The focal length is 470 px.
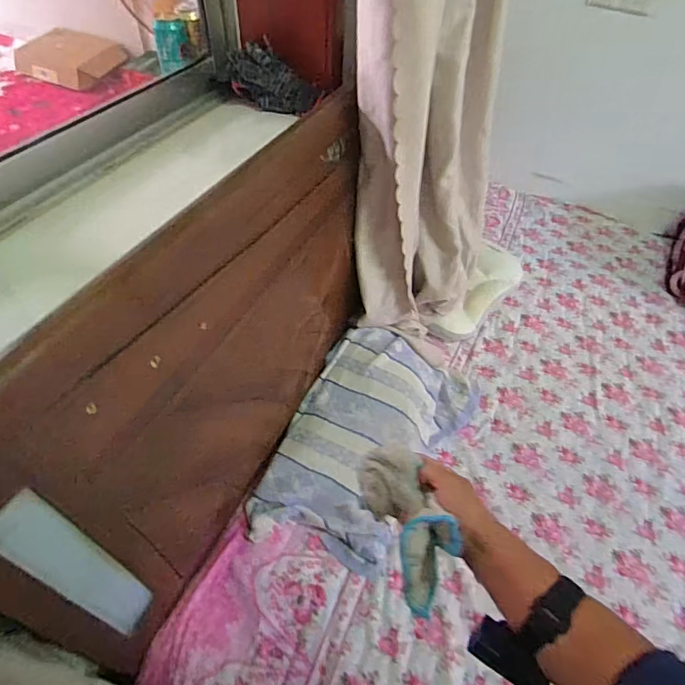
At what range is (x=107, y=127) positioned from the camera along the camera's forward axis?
0.824 metres

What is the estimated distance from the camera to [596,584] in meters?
0.923

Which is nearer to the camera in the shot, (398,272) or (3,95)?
(398,272)

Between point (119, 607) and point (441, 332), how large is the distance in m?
0.900

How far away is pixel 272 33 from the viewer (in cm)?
96.0

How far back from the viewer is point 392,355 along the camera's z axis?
1075mm

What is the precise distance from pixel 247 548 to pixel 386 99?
84.9cm

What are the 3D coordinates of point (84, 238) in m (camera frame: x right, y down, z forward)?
(-0.412, -0.167, 0.757)

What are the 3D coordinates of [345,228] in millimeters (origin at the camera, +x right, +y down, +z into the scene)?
(7, -244, 1012)

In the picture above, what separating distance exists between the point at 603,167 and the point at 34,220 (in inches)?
72.04

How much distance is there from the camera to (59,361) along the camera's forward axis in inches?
20.44

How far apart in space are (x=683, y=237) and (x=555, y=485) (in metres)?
1.007

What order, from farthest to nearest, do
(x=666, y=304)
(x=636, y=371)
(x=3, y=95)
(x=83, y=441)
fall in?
(x=3, y=95)
(x=666, y=304)
(x=636, y=371)
(x=83, y=441)

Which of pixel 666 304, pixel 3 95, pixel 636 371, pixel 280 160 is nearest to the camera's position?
pixel 280 160

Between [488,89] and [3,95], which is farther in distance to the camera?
[3,95]

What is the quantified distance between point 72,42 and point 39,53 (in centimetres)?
15.0

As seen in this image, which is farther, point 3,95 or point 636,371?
point 3,95

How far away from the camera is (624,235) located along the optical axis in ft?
5.167

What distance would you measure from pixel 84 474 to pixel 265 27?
2.971 ft

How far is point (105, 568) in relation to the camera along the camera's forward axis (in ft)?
1.971

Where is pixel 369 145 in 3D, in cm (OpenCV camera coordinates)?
(5.4, -38.8, 93.2)

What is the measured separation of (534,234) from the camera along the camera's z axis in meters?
1.559

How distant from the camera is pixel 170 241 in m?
0.618
